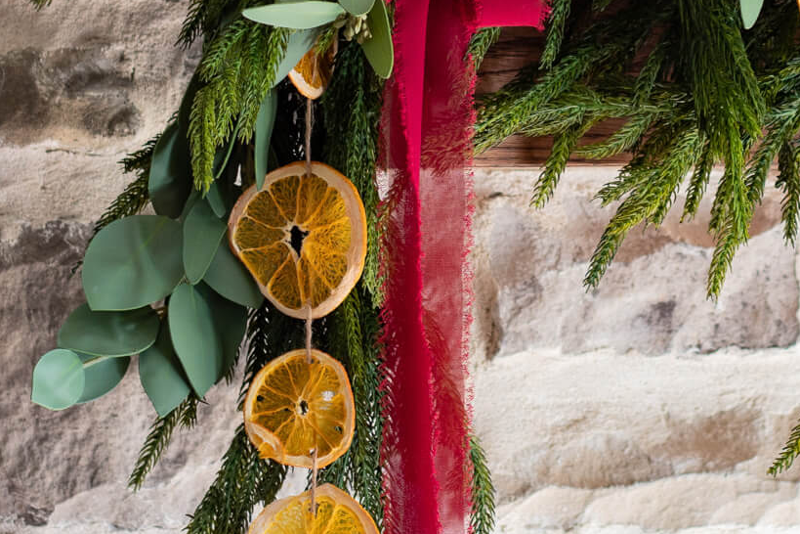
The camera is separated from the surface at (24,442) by 107.0 centimeters.
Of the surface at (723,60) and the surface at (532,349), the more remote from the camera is the surface at (532,349).
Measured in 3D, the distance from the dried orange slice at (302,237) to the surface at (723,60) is 20.1 centimeters.
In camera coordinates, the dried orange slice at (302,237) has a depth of 86.2 centimeters.
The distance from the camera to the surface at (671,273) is 111.5 centimeters.
